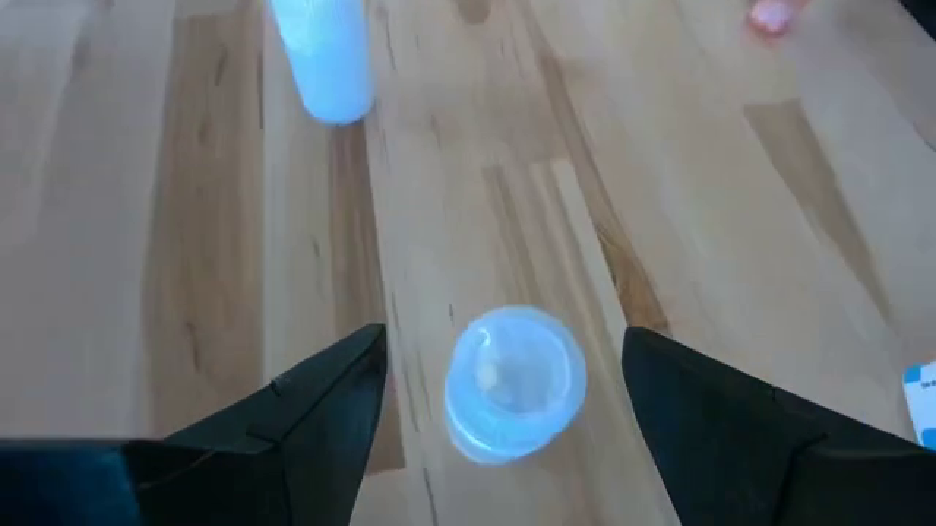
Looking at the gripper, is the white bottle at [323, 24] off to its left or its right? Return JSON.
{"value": "left"}
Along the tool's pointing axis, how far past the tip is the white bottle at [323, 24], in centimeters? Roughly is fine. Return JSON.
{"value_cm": 9}
